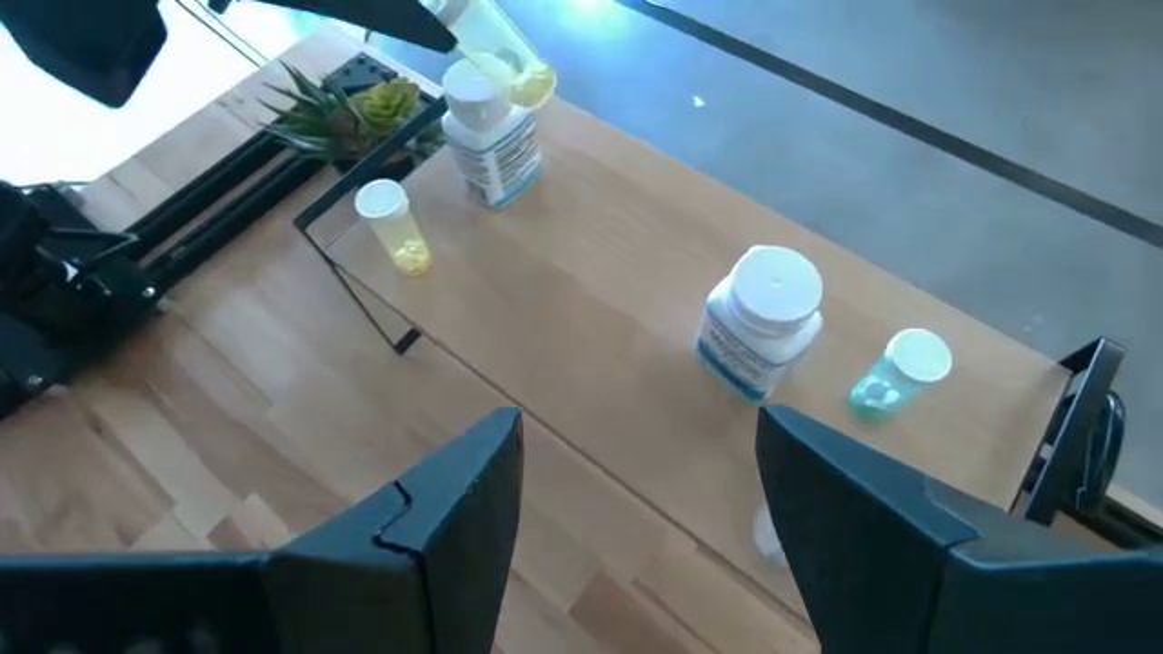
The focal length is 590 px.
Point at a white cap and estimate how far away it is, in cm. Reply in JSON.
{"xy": [478, 106], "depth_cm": 31.9}
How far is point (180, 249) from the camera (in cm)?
54.2
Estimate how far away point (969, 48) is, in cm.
187.8
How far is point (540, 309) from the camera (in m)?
0.35
